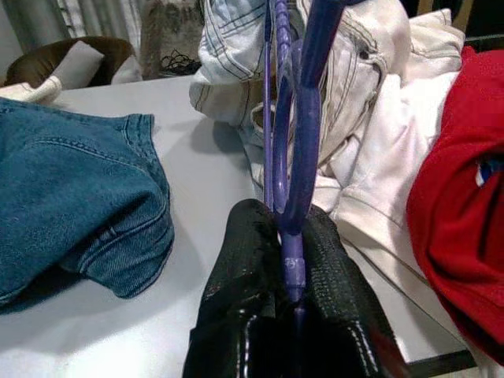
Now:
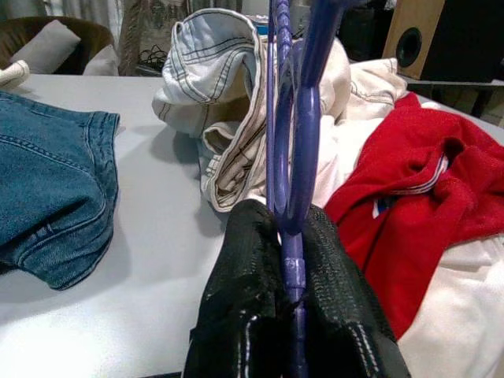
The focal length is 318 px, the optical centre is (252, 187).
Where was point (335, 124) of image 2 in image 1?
[401, 85]
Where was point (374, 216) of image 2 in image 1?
[479, 184]
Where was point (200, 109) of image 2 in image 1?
[241, 90]
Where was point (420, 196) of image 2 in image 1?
out of view
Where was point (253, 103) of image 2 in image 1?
hidden
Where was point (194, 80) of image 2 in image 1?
[234, 53]
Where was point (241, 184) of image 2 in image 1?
hidden
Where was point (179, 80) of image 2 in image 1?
[217, 56]
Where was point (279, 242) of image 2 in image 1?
on the gripper
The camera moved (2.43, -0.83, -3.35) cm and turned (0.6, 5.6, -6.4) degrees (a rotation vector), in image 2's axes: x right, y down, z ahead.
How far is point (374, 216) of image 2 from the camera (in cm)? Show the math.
Match in image 1: (479, 184)
Lens distortion: small
Corrected for the turn = (479, 184) rotated by (-0.6, -5.6, 6.4) degrees = (434, 210)
Disparity in x = 434 - 374 = 60 px
Pixels from centre = 434 - 252 = 182 px
Depth = (focal length · move right - pixels from centre · move ahead) / disparity = (318 · 2.43 - 182 · (-3.35)) / 60 = (772.74 - (-609.7)) / 60 = 1382.44 / 60 = 23.0 cm
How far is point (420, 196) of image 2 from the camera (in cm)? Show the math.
Match in image 1: out of view, so can't triangulate
Estimated depth ≈ 22.0 cm
